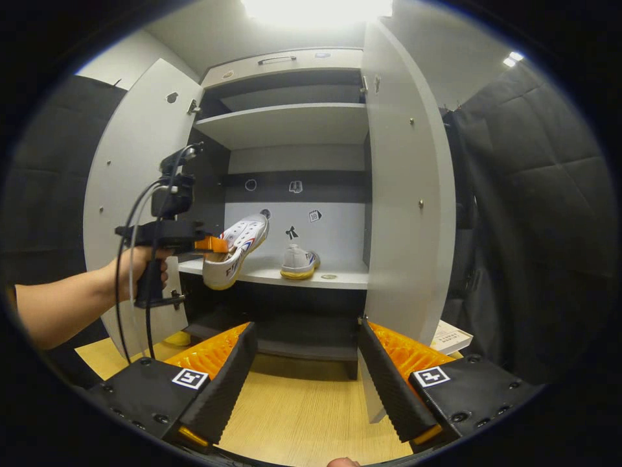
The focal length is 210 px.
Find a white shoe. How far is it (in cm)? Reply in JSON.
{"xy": [302, 261], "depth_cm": 41.3}
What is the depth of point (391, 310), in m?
0.232
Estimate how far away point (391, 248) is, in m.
0.261
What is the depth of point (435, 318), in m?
0.138
